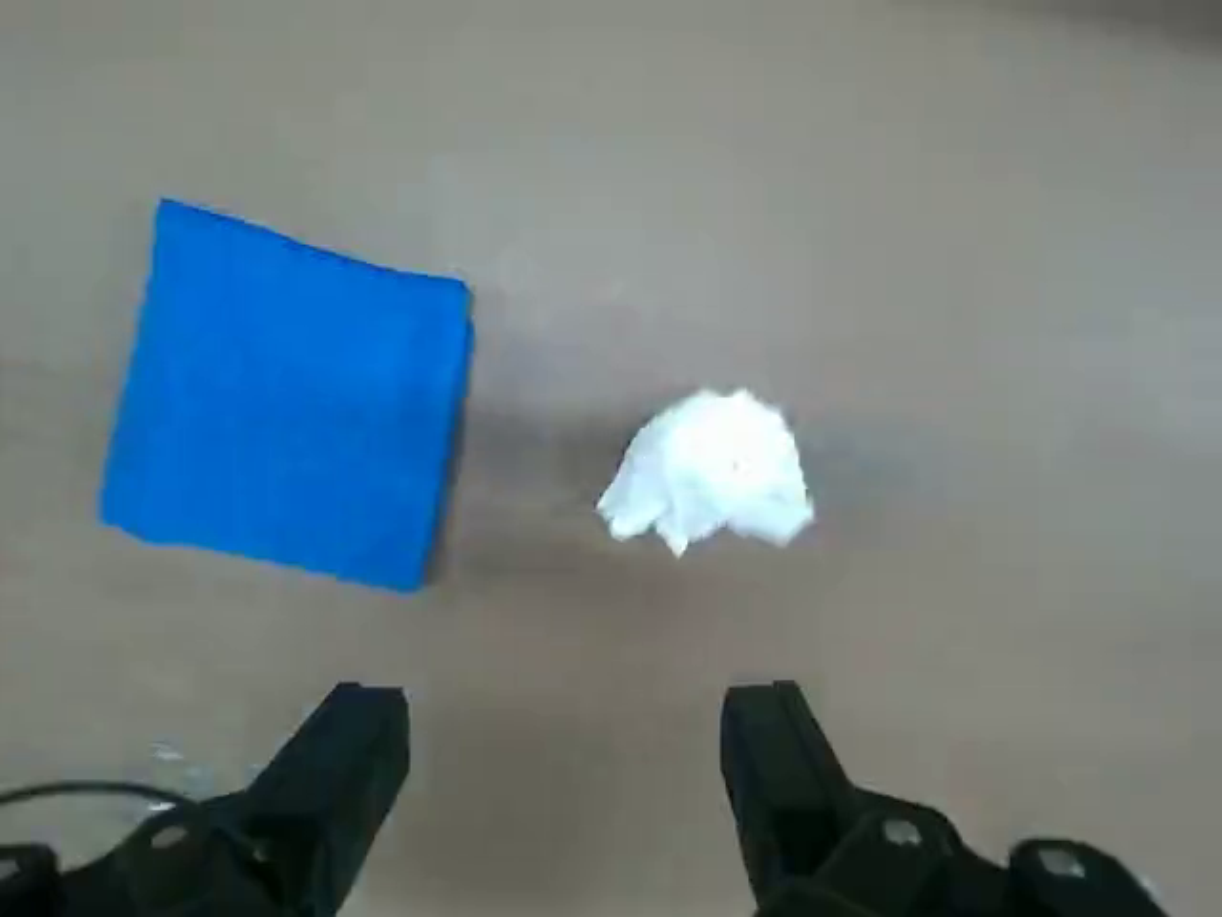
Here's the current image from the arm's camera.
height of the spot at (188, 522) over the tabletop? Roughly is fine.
33 mm.
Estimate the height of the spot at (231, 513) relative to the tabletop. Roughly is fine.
32 mm.
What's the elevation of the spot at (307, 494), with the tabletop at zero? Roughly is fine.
30 mm.
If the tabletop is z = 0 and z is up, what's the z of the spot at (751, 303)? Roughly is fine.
0 mm.
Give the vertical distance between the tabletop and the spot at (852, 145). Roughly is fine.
0 mm.
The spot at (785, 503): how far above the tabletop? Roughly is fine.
39 mm.
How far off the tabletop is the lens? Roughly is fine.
458 mm.
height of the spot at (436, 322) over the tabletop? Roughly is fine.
23 mm.
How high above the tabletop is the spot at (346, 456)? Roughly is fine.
30 mm.
